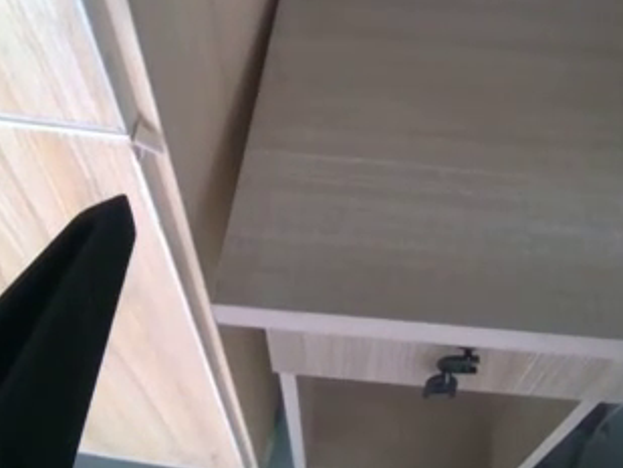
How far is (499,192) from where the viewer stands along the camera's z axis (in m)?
0.480

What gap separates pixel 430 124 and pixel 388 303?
0.165 meters

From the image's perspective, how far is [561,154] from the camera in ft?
1.645

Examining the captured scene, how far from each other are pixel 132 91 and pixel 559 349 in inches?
12.07

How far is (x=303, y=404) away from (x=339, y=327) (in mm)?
332

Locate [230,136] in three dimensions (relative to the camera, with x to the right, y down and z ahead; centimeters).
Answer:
(-6.5, -7.9, 54.2)

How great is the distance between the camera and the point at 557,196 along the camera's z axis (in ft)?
1.569

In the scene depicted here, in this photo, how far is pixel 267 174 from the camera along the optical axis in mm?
489

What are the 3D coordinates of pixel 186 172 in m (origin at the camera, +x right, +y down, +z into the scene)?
(-0.083, -0.041, 0.446)

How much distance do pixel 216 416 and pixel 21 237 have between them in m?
0.360

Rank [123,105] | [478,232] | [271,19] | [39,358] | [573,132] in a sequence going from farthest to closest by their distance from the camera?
1. [271,19]
2. [573,132]
3. [478,232]
4. [123,105]
5. [39,358]

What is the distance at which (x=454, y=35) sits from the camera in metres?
0.578

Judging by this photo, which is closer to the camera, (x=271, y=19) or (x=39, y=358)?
(x=39, y=358)

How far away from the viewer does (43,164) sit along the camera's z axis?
1.311ft

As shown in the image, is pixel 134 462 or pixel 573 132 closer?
pixel 573 132

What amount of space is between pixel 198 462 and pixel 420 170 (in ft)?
2.113

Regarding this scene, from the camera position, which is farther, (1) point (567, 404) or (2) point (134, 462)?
(2) point (134, 462)

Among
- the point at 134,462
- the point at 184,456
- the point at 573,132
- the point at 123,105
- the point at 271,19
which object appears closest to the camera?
the point at 123,105

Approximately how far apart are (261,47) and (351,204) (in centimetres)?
20.0

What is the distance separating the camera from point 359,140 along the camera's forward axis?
0.507m

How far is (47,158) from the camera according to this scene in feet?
1.289

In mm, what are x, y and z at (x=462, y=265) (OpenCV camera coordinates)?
(103, 22, 445)

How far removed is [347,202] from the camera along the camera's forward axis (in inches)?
18.63
